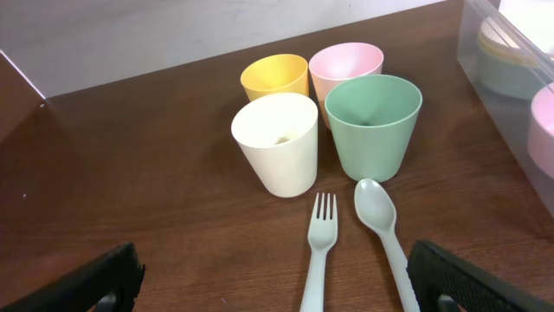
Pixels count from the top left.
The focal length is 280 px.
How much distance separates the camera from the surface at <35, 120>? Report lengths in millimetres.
573 mm
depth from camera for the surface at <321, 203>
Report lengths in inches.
10.8 in
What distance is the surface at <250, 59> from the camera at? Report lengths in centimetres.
54.4 cm
